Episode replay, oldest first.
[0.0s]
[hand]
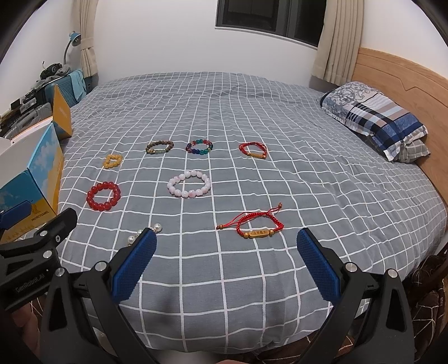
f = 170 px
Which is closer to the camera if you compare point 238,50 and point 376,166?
Point 376,166
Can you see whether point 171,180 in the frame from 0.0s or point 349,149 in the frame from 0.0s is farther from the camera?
Point 349,149 in the frame from 0.0s
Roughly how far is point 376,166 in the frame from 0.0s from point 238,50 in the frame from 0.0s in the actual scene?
112.7 centimetres
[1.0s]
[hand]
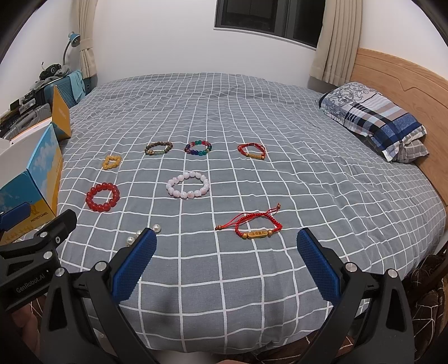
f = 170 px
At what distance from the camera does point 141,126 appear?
49.3 centimetres
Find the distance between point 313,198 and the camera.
31.3 centimetres
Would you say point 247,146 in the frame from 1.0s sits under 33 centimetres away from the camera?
Nope
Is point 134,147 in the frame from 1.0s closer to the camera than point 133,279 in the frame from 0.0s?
Nope
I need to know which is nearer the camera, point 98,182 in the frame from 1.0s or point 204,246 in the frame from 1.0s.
Point 204,246 in the frame from 1.0s
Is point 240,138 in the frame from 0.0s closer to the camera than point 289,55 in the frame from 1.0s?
Yep
